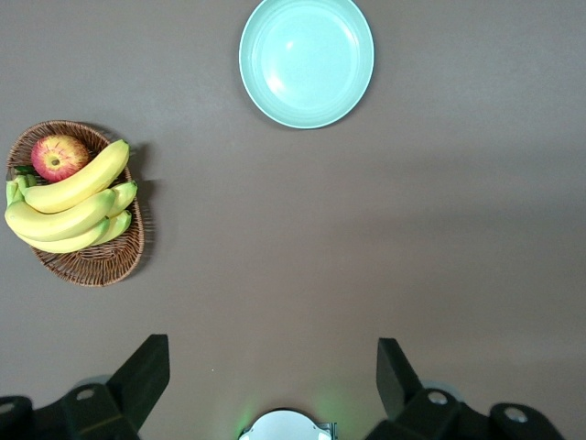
The estimated depth of the basket @ (x=92, y=266) from the camera is 621 millimetres.
The distance separating the basket @ (x=92, y=266) and the plate @ (x=307, y=60) is roughly 502 millimetres.
The distance from the camera to point (x=337, y=272) minus the distance to point (x=234, y=71) comes out to 87 millimetres.
The plate @ (x=307, y=60) appears at a camera distance of 537 millimetres.
Point (x=315, y=327) appears at a camera distance of 664 millimetres.
